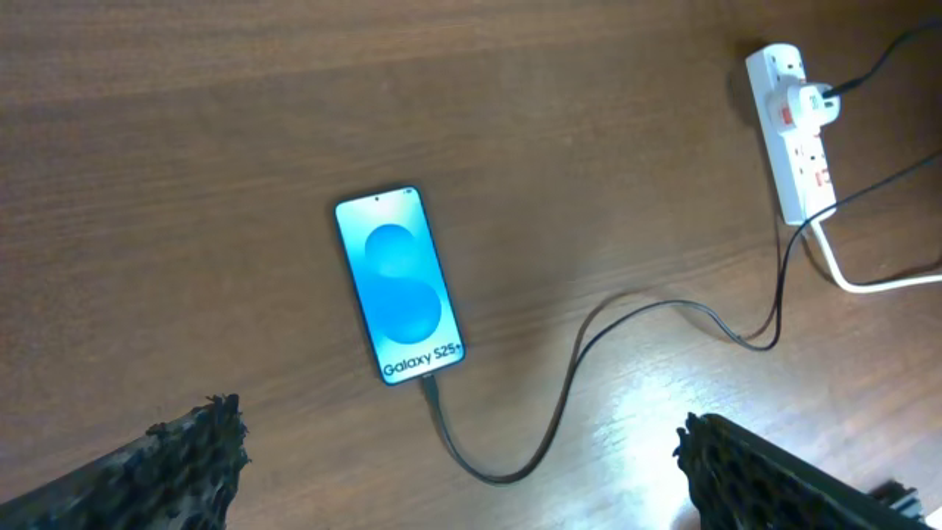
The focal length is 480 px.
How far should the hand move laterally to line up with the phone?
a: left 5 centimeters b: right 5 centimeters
a
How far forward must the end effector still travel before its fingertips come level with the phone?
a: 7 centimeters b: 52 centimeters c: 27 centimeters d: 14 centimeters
c
